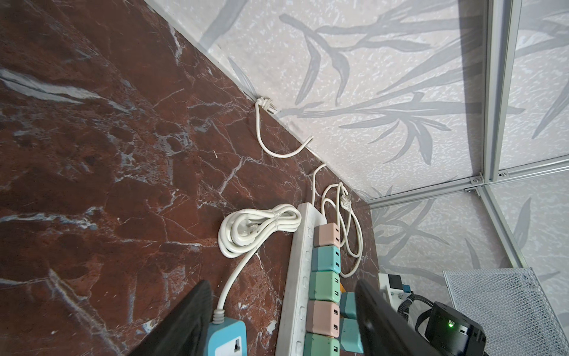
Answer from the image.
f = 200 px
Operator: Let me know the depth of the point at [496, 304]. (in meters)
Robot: 0.497 m
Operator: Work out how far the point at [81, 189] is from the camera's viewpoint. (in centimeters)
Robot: 18.1 cm
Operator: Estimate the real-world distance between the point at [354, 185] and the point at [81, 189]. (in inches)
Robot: 29.9 in
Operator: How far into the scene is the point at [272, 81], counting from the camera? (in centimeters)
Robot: 42.4 cm
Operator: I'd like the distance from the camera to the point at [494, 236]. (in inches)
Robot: 24.3 in
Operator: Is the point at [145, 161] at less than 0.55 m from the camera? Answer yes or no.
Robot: yes
